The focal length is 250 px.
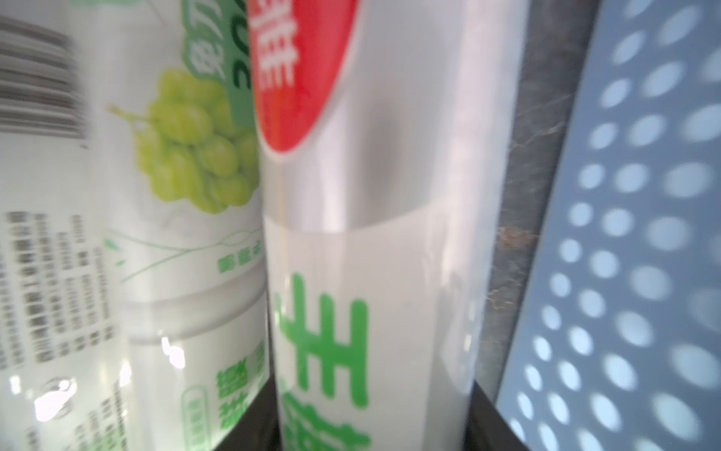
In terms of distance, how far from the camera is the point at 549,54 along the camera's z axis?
11.3 cm

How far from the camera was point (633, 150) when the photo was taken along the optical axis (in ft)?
0.276

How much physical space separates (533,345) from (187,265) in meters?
0.149

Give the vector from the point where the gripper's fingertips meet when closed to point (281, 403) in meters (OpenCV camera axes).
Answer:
(-0.020, -0.009, -0.034)

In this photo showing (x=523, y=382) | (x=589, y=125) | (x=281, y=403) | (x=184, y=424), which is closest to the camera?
(x=281, y=403)

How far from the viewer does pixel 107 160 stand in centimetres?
6.7

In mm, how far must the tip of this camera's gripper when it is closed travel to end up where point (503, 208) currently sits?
95

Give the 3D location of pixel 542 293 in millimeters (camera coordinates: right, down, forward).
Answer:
(85, 31, 119)

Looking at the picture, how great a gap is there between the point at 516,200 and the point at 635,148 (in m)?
0.046

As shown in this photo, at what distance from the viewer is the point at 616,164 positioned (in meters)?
0.090

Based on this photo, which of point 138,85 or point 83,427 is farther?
point 83,427

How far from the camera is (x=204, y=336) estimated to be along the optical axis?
0.081 m

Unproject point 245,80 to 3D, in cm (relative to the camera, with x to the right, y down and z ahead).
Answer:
(-3.6, -4.1, 7.8)

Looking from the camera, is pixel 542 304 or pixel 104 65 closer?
pixel 104 65

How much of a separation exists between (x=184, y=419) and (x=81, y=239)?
0.064 m

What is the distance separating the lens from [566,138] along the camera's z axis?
4.57 inches

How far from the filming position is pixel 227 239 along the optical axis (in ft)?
0.262

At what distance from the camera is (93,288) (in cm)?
8.5

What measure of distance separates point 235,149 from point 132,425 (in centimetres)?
10.8

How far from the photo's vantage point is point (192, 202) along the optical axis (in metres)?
0.073

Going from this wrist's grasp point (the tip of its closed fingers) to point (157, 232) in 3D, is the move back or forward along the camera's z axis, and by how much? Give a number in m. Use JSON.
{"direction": "back", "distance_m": 0.024}

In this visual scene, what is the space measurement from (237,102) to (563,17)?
13.9 centimetres

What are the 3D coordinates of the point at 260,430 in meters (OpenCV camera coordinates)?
(-0.026, 0.049, 0.063)

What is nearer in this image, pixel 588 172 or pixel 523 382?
pixel 588 172

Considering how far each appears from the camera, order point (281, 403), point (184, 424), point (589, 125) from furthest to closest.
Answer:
point (589, 125), point (184, 424), point (281, 403)

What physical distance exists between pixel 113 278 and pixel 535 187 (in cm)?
16.9

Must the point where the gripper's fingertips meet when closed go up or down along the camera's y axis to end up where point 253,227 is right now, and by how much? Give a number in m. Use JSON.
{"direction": "up", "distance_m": 0.049}
